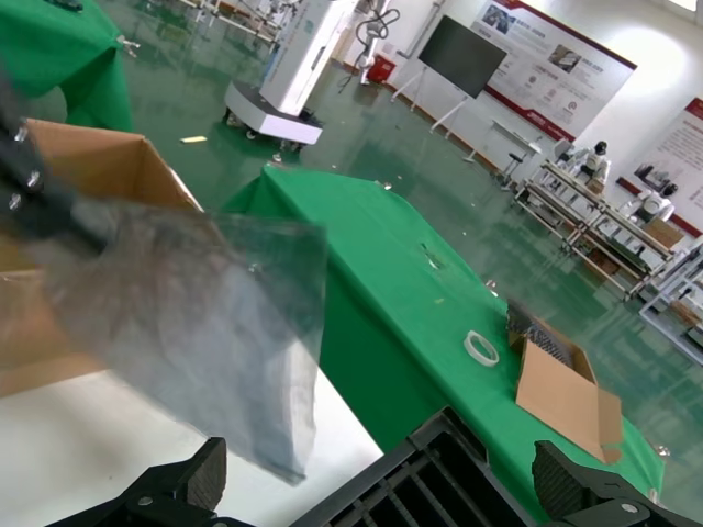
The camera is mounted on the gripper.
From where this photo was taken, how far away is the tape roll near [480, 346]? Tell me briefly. 1.021m, roughly.
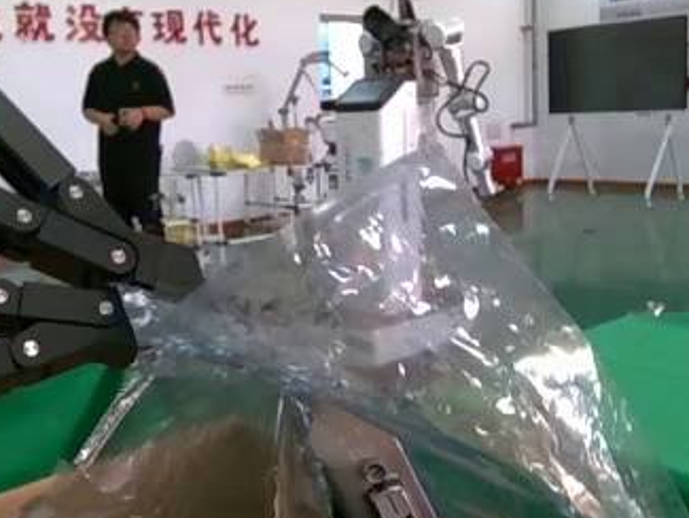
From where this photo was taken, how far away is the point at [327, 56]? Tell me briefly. 6.756m, roughly.
